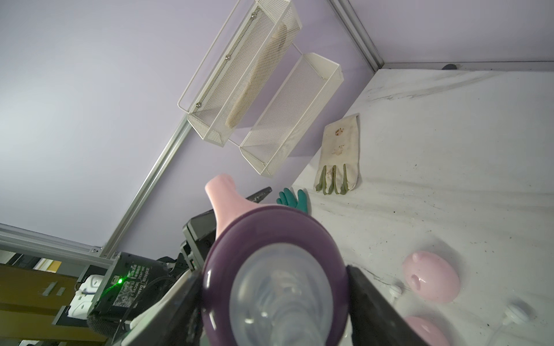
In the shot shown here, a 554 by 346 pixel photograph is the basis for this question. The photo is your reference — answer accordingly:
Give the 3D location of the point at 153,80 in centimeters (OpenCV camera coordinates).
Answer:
(-30.8, -21.2, 49.7)

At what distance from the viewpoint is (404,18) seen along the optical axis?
1.540 feet

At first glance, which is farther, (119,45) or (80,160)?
(80,160)

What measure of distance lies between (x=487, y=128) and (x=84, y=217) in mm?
1000

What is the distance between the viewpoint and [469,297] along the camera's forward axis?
27.8cm

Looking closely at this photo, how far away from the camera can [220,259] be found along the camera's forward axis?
0.077 m

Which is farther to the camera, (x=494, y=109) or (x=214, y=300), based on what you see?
(x=494, y=109)

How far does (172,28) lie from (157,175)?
14.40 inches

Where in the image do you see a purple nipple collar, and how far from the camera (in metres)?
[269, 228], 0.081 metres

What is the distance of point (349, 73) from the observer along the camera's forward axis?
2.135 ft

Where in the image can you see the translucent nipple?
[282,294]

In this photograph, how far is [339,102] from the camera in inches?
26.77

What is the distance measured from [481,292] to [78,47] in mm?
854

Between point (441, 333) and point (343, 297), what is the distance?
339mm

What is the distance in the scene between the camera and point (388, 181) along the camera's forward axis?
441 mm

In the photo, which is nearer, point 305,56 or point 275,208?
point 275,208

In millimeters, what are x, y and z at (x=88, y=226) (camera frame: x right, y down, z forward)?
(-566, 164, 594)

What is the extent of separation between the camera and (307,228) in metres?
0.084

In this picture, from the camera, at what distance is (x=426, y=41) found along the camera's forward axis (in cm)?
48.0
